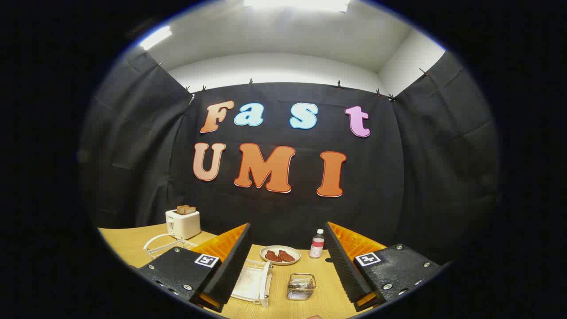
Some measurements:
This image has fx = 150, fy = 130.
Query: I wonder if the spot at [294, 199] is further away from the camera than the spot at [177, 147].
Result: no
Query: I wonder if the spot at [291, 183] is further away from the camera than the spot at [266, 71].
Result: no
Query: I wonder if the spot at [214, 165] is further away from the camera than the spot at [297, 237].
Result: yes
Query: Where along the depth axis is the spot at [372, 143], counting from the camera? Roughly is fine.
Result: 80 cm
